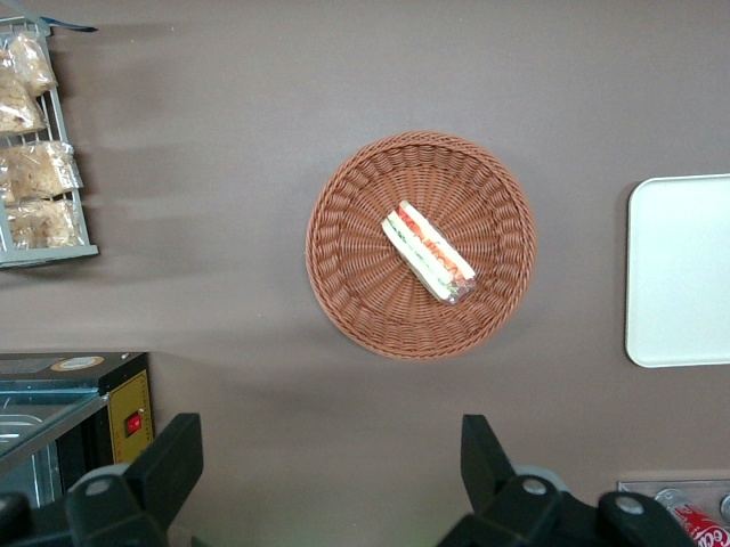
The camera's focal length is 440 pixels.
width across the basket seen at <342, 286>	29 cm
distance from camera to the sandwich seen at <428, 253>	52 cm
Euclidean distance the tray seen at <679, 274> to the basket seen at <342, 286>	47 cm
